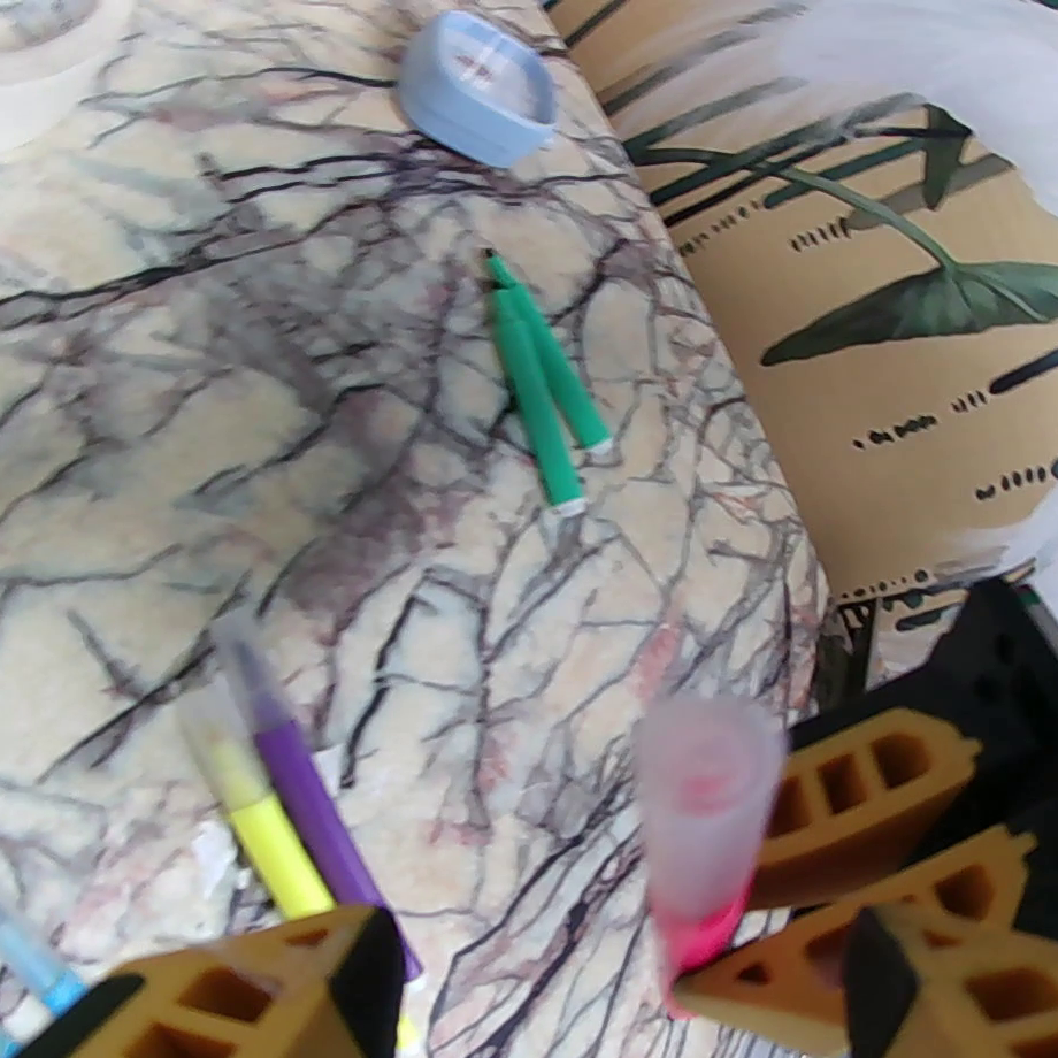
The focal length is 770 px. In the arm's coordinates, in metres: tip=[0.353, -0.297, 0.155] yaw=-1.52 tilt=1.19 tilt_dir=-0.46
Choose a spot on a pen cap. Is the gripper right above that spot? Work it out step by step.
Pen cap: pixel (707, 758)
Going straight down, the gripper lands at: (177, 886)
Offset right in the picture: about -0.011 m, after correcting for the viewing angle (in raw pixels, the point is right of the landing spot)
Offset up in the picture: about 0.017 m
Picture right, in the arm's axes = (cos(yaw), sin(yaw)) = (cos(-1.52), sin(-1.52)) = (0.051, -0.999)
Picture up, in the arm's axes = (-sin(yaw), cos(yaw)) = (0.999, 0.051)
Move = offset right * picture right + offset up * picture up = -0.011 * (0.051, -0.999) + 0.017 * (0.999, 0.051) = (0.016, 0.012) m
Goal = tip + move = (0.353, -0.297) + (0.016, 0.012) = (0.369, -0.285) m
Length of the move = sqrt(0.016^2 + 0.012^2) = 0.02000 m
Lined up (within 0.02 m)? 0.02000 >= 0.02, so no
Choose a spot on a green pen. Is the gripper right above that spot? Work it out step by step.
Green pen: pixel (513, 337)
Going straight down, the gripper lands at: (177, 886)
Offset right in the picture: about 0.104 m
Offset up in the picture: about 0.259 m
Picture right, in the arm's axes = (cos(yaw), sin(yaw)) = (cos(-1.52), sin(-1.52)) = (0.051, -0.999)
Picture up, in the arm's axes = (-sin(yaw), cos(yaw)) = (0.999, 0.051)
Move = offset right * picture right + offset up * picture up = 0.104 * (0.051, -0.999) + 0.259 * (0.999, 0.051) = (0.264, -0.091) m
Goal = tip + move = (0.353, -0.297) + (0.264, -0.091) = (0.617, -0.388) m
Length of the move = sqrt(0.264^2 + (-0.091)^2) = 0.279 m
Lined up (within 0.02 m)? 0.279 >= 0.02, so no
